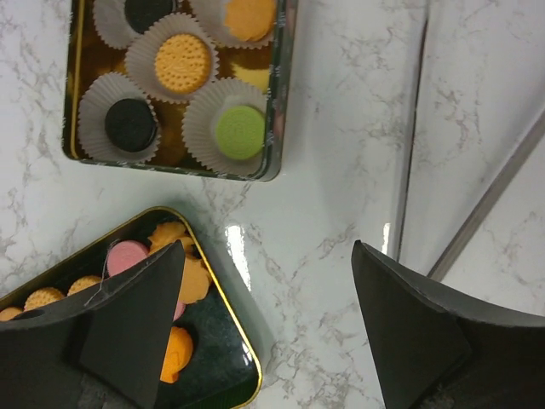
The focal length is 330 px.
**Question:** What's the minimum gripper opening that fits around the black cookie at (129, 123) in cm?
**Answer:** 4.6

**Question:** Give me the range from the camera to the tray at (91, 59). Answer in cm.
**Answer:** 27.9

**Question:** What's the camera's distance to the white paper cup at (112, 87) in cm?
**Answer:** 28.6

